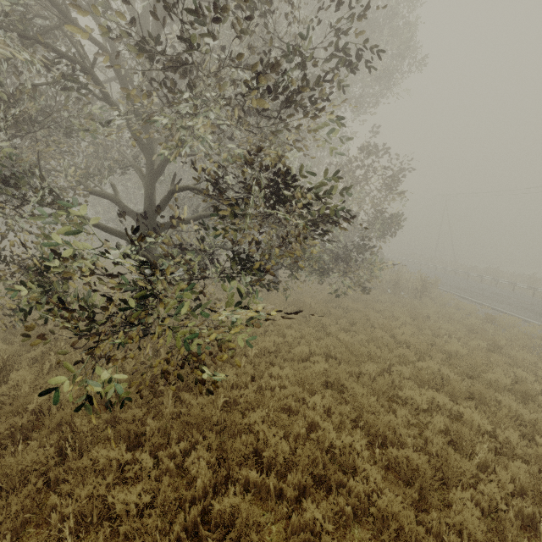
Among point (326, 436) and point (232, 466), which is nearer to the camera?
point (232, 466)

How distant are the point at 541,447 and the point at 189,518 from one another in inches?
243

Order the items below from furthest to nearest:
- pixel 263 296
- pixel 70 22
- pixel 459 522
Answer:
pixel 263 296 > pixel 70 22 > pixel 459 522

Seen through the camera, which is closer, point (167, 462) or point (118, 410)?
point (167, 462)

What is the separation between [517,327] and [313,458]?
13840 mm

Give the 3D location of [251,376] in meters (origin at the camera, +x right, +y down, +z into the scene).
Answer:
(-0.55, 3.03, 7.80)

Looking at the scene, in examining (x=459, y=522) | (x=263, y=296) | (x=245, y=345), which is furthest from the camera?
(x=263, y=296)

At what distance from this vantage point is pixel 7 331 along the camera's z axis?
919cm

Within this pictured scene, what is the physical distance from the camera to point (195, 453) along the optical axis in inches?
184

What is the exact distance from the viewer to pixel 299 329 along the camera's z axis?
1023 centimetres

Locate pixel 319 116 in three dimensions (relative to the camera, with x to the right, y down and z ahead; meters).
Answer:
(0.78, -2.49, 4.36)

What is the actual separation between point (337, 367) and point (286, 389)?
2.22 m

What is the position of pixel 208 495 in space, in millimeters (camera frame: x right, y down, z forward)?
(-907, 3275, 3947)

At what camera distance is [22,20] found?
5.15 m

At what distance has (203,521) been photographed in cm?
391

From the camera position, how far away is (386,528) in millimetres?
3781

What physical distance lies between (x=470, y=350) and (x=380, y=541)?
895 cm

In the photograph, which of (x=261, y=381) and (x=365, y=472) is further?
(x=261, y=381)

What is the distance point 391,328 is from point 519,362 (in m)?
4.24

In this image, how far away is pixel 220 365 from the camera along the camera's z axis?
7809 millimetres

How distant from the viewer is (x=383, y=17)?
38.9 ft

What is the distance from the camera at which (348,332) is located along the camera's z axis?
10883 millimetres
